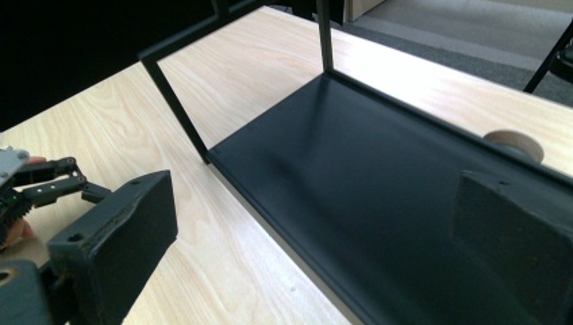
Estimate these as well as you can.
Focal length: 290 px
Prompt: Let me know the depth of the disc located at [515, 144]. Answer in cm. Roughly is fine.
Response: About 26 cm.

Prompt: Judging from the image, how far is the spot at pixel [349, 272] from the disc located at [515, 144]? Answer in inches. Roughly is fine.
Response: About 8 in.

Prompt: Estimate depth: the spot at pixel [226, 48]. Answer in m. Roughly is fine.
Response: Close to 0.50 m.

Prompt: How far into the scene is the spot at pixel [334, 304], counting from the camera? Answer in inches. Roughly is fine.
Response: The spot at pixel [334, 304] sits about 8 in away.

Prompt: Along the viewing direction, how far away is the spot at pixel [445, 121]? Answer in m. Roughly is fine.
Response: The camera is 0.28 m from the spot at pixel [445, 121].

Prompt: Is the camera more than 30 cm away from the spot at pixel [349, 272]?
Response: no

